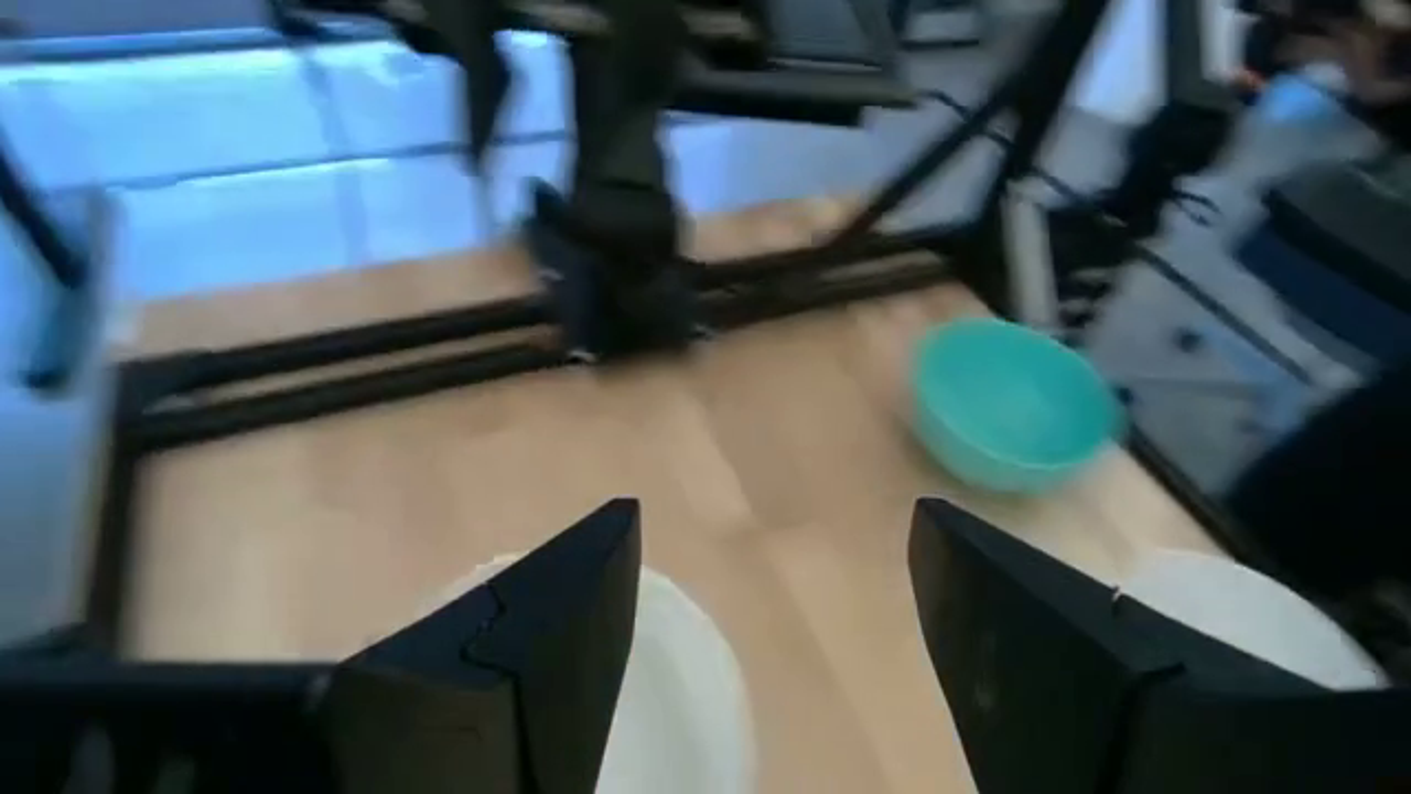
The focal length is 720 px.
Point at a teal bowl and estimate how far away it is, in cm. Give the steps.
Location: (1017, 417)
Endpoints: (916, 406), (1118, 406)
Apparent size = 1118 - 916 = 202 px
Physical size ~ 15.1 cm
Distance from the camera = focal length * physical size / apparent size = 720 * 15.1 / 202 = 53.8 cm
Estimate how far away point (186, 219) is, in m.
2.00
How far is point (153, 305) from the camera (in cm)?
59.3
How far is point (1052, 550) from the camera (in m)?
0.52
